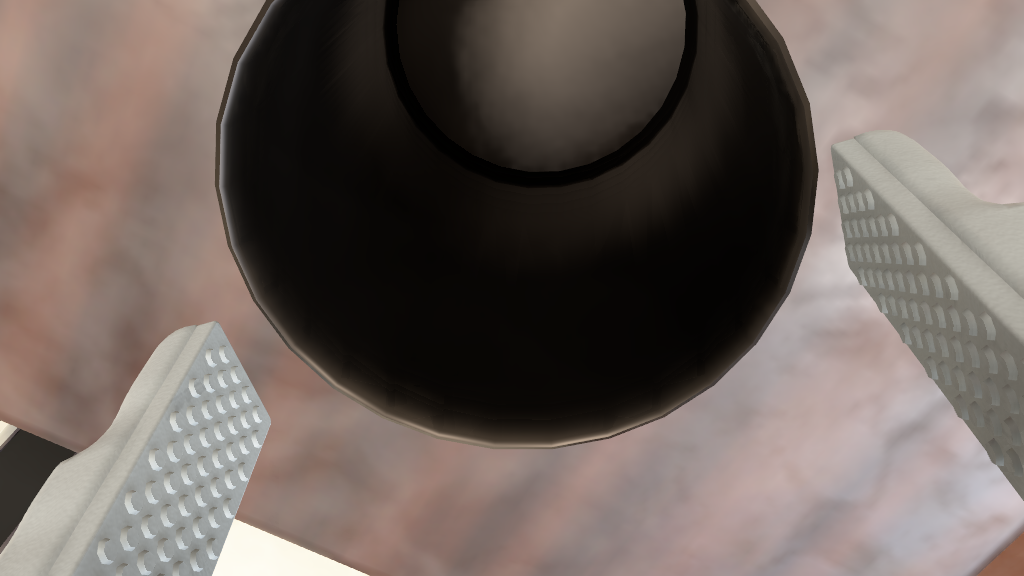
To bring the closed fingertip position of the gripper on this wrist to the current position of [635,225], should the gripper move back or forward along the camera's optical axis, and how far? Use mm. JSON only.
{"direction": "forward", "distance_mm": 87}

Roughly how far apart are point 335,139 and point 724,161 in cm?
8.9

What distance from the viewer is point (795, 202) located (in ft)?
0.479

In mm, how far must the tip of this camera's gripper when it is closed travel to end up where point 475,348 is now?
50

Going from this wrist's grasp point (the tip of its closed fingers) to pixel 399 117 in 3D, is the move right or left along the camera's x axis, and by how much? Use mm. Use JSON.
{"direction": "left", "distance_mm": 36}

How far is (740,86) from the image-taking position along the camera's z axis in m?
0.190

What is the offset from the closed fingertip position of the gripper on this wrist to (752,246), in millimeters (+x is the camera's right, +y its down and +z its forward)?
(42, -8, 20)

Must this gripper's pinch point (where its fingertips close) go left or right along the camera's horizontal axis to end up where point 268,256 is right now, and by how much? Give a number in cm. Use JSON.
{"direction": "left", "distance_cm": 4.7}

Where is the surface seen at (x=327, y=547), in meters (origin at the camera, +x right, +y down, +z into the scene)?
(-0.077, 0.108, 0.373)

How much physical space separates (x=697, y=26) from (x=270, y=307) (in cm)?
15.9

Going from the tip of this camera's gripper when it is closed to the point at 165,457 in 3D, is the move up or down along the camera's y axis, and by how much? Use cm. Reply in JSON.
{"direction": "down", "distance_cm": 2.2}

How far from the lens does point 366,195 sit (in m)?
0.217

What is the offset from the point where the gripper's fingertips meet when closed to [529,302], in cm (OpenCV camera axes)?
(0.1, 0.3, 6.8)

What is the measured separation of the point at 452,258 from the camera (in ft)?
0.743

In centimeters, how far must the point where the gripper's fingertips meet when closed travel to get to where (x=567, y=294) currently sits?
7.0

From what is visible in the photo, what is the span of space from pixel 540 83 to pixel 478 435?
139 mm

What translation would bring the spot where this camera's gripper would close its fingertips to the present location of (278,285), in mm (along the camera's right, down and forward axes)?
(-45, -1, 16)

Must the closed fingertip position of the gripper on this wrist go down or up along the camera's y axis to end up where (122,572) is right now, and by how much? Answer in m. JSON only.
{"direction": "down", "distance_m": 0.033}

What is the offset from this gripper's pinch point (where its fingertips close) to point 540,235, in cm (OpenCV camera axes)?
(0.5, -1.5, 10.3)

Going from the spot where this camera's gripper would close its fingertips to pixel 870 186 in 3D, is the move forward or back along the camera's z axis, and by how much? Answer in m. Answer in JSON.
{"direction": "back", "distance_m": 0.027}
